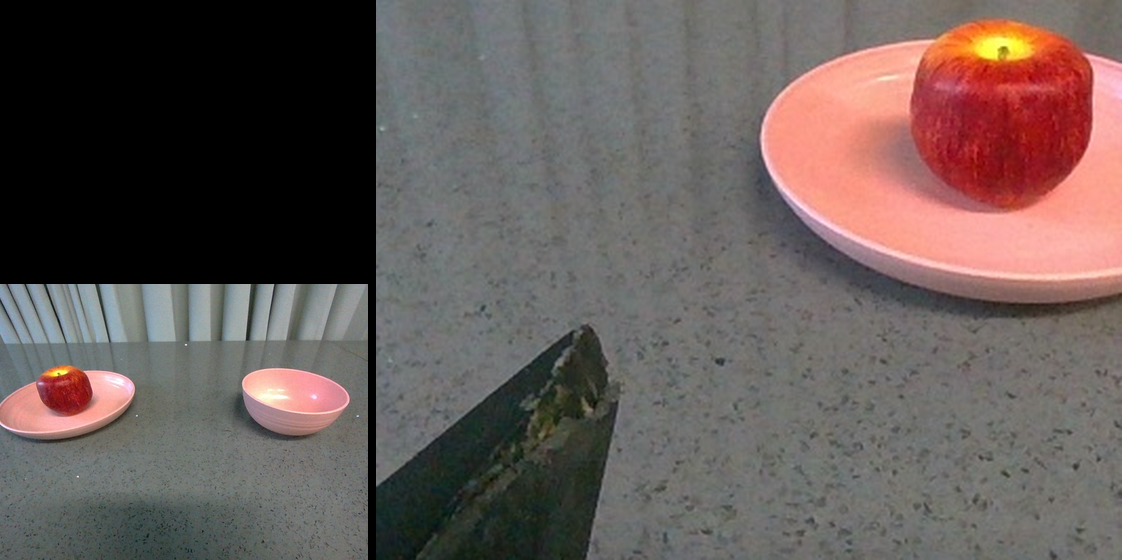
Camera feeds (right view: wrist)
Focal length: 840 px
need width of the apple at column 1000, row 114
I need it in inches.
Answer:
around 2.8 in
